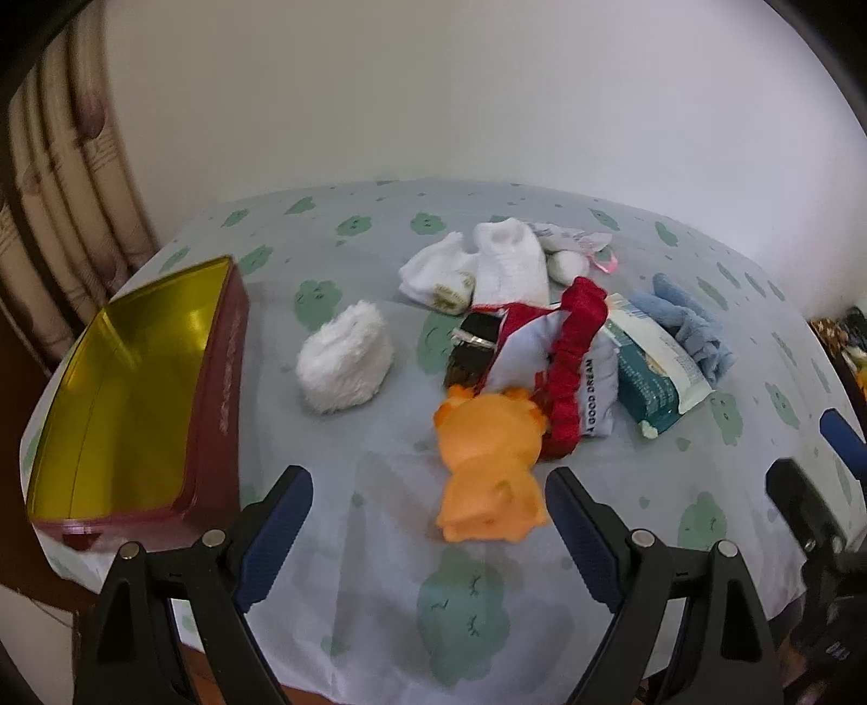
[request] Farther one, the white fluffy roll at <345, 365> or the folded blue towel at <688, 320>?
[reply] It would be the folded blue towel.
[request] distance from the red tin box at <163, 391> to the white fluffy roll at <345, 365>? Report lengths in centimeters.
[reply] It's about 18.3cm.
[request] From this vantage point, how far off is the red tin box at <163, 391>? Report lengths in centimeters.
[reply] About 21.7cm from the camera.
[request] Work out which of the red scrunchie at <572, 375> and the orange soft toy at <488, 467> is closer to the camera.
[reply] It looks like the orange soft toy is nearer.
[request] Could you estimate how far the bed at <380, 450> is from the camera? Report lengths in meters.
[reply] That's 0.191m.
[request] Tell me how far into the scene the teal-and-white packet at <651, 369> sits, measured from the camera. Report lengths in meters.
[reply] 0.208m or so.
